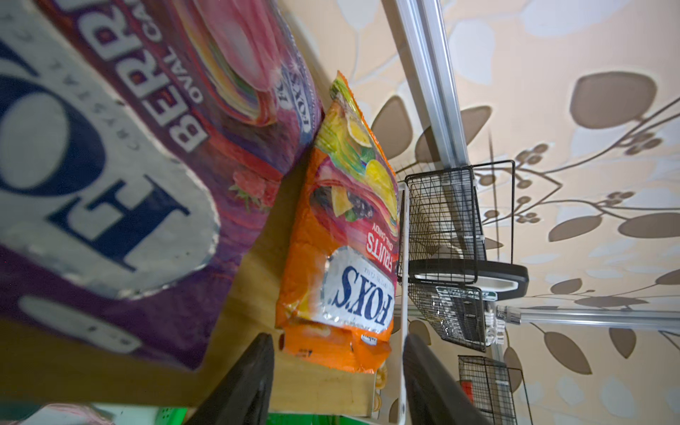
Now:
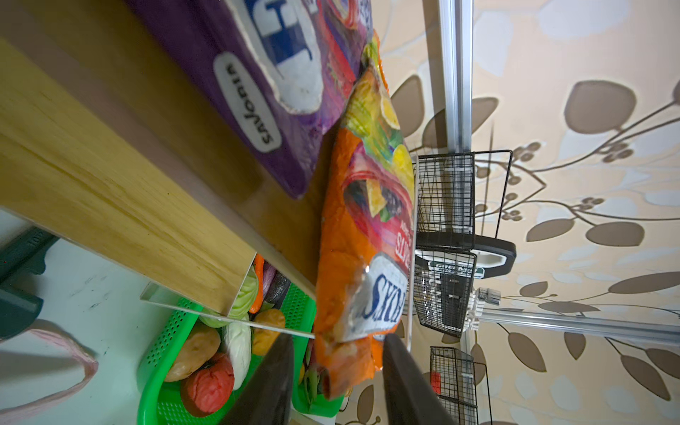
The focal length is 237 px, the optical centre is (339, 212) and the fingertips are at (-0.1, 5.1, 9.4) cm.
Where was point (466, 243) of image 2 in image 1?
[469, 271]
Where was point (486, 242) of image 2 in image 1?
[492, 268]
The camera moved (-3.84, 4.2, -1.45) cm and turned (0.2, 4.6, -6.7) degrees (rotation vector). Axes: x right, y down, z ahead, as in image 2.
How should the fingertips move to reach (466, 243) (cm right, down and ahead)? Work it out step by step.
In image 1: (469, 271)
Lens distortion: small
Without the rotation = (469, 271) rotated by (-0.2, -4.6, 6.7) degrees = (438, 283)
Disparity in y = 283 − 243 = 40 px
Pixels from centre = 283 − 212 = 71 px
Depth = (focal length × move down − pixels from centre × move ahead) / disparity = (237 × 4.2 − 71 × (-1.45)) / 40 = (995.4 − (-102.95)) / 40 = 1098.35 / 40 = 27.5 cm
Right of the camera ≈ 14.8 cm
Down from the camera ≈ 3.4 cm
Offset = (right, down, depth) − fingertips = (14.8, 3.4, 27.5) − (-0.1, 5.1, 9.4) = (14.9, -1.7, 18.1) cm
If I closed now, would that point be between the fingertips? no
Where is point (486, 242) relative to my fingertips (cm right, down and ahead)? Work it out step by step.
In image 1: (492, 268)
Lens distortion: small
Without the rotation = (492, 268) rotated by (-0.2, -4.6, 6.7) degrees = (459, 282)
Disparity in y = 282 − 242 = 40 px
Pixels from centre = 282 − 212 = 70 px
Depth = (focal length × move down − pixels from centre × move ahead) / disparity = (237 × 4.2 − 70 × (-1.45)) / 40 = (995.4 − (-101.5)) / 40 = 1096.9 / 40 = 27.4 cm
Right of the camera ≈ 17.0 cm
Down from the camera ≈ 3.3 cm
Offset = (right, down, depth) − fingertips = (17.0, 3.3, 27.4) − (-0.1, 5.1, 9.4) = (17.1, -1.8, 18.0) cm
If I closed now, would that point be between the fingertips? no
